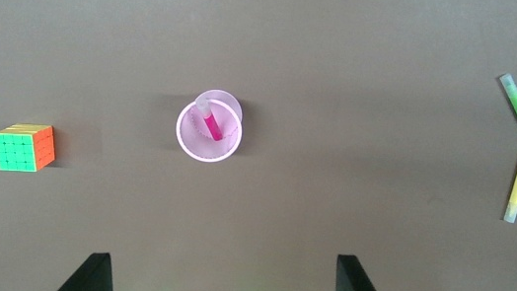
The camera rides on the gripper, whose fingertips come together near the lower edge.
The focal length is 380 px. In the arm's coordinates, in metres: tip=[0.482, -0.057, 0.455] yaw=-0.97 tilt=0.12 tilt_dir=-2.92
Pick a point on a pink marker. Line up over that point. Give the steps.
Pink marker: at (202, 105)
Where the gripper would land: (254, 115)
Error right in the picture ~ -0.065 m
Error up in the picture ~ 0.032 m
Picture right, in the arm's axes = (cos(yaw), sin(yaw)) = (cos(-0.97), sin(-0.97)) = (0.565, -0.825)
Picture up, in the arm's axes = (-sin(yaw), cos(yaw)) = (0.825, 0.565)
Move = error right * picture right + error up * picture up = -0.065 * (0.565, -0.825) + 0.032 * (0.825, 0.565) = (-0.010, 0.072) m
New position = tip + move = (0.482, -0.057) + (-0.010, 0.072) = (0.472, 0.015) m
Distance to move = sqrt((-0.010)**2 + 0.072**2) = 0.073 m
Lined up before the move (within 0.02 m)? 0.073 >= 0.02, so no
